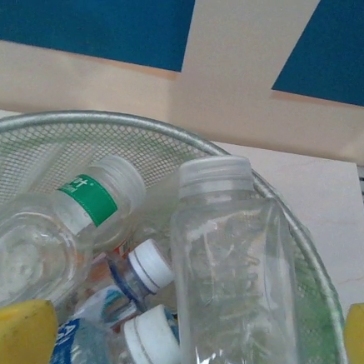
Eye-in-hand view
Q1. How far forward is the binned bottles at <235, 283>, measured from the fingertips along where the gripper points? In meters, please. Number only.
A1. 0.039

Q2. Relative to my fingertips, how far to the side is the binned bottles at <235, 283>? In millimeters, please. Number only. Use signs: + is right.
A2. 15

